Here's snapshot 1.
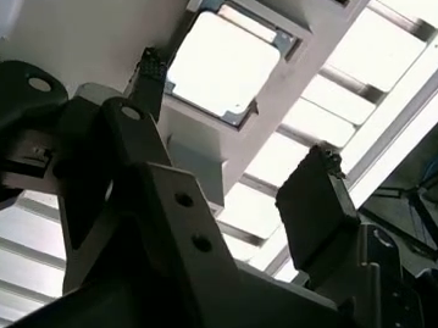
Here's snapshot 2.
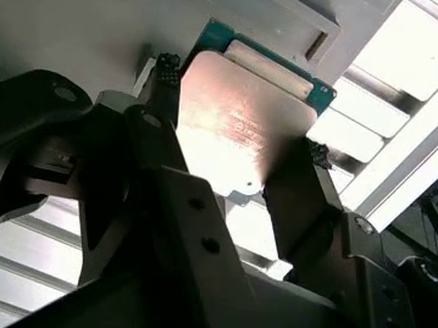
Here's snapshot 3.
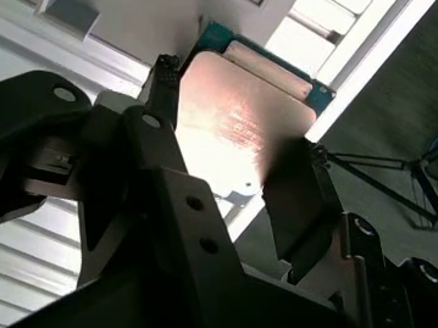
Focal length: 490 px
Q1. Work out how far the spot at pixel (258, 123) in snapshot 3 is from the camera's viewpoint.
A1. 15 centimetres

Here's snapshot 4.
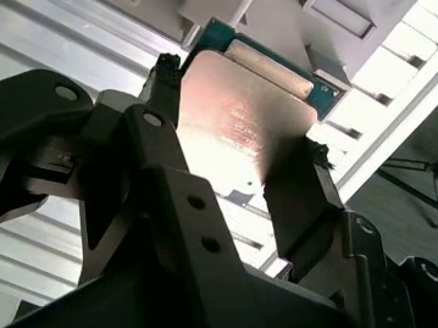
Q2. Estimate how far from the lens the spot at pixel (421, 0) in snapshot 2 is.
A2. 20 centimetres

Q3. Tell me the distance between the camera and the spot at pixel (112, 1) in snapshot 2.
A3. 19 centimetres

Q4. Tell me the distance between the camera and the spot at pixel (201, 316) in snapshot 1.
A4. 7 centimetres

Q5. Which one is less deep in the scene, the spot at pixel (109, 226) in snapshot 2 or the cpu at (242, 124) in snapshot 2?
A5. the spot at pixel (109, 226) in snapshot 2

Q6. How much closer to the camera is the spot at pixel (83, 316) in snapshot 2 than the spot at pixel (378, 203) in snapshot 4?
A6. 151 centimetres

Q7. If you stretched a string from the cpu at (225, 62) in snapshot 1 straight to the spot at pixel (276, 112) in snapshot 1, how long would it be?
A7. 5 centimetres

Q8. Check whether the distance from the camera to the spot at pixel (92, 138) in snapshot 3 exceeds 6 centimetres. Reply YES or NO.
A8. YES

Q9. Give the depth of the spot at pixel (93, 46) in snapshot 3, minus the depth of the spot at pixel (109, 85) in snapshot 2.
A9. 13 centimetres

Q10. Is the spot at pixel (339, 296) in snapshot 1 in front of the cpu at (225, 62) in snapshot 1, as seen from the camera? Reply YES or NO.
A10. YES

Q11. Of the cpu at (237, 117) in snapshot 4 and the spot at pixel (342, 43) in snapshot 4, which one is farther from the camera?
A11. the spot at pixel (342, 43) in snapshot 4

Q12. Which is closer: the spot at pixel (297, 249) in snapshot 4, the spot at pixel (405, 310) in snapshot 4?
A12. the spot at pixel (405, 310) in snapshot 4

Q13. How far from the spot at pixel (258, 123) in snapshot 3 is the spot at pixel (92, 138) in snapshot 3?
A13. 6 centimetres

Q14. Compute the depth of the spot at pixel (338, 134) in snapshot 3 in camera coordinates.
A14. 137 centimetres

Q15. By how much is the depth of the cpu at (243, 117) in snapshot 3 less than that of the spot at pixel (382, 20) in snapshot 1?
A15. 9 centimetres

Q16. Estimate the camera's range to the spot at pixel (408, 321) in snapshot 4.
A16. 9 centimetres

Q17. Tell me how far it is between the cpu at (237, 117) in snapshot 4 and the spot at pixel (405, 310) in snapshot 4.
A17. 7 centimetres

